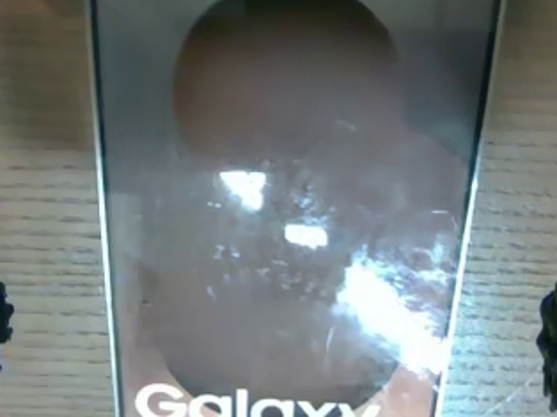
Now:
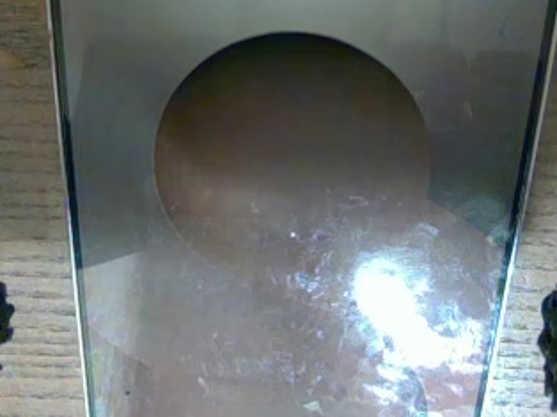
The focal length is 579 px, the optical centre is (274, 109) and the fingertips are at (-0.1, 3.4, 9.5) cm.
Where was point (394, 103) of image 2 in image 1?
[376, 43]
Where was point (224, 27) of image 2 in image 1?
out of view
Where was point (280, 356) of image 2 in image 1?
[277, 265]
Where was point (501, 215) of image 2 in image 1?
[465, 139]
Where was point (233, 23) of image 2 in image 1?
out of view
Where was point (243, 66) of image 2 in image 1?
[249, 9]
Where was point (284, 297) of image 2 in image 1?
[281, 209]
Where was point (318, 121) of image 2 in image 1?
[311, 56]
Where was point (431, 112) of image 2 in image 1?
[404, 47]
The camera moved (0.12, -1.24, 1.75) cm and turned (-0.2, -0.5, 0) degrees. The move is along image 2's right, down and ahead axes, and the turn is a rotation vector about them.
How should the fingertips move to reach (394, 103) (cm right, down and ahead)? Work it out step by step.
In image 1: (376, 43)
Lens distortion: small
With the camera's turn undone = (376, 43) rotated by (0.2, 0.5, 0) degrees = (381, 41)
Shift in y = 41 − 103 = -62 px
Pixels from centre = 41 − 109 = -68 px
Depth = (focal length × move down − pixels from centre × move ahead) ÷ shift = (579 × (-1.24) − (-68) × 1.75) ÷ (-62) = (-717.96 − (-119)) ÷ (-62) = -598.96 ÷ (-62) = 9.7 cm
Right of the camera = (x − centre x) × depth ÷ focal length = (394 − 274) × 9.7 ÷ 579 = 2.0 cm
Down from the camera = (y − centre y) × depth ÷ focal length = (103 − 109) × 9.7 ÷ 579 = -0.1 cm
Offset = (right, down, depth) − fingertips = (2.0, -0.1, 9.7) − (-0.1, 3.4, 9.5) = (2.1, -3.5, 0.2) cm
Would closing now pinch that exact spot? no
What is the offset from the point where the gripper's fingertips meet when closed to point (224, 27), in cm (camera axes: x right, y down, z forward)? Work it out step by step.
In image 1: out of view, so can't triangulate
Depth by eye ≈ 8.8 cm
Right of the camera = (x − centre x) × depth ÷ focal length = (224 − 274) × 8.8 ÷ 579 = -0.8 cm
Down from the camera = (y − centre y) × depth ÷ focal length = (27 − 109) × 8.8 ÷ 579 = -1.2 cm
Offset = (right, down, depth) − fingertips = (-0.8, -1.2, 8.8) − (-0.1, 3.4, 9.5) = (-0.7, -4.6, -0.7) cm
Would closing now pinch that exact spot? no
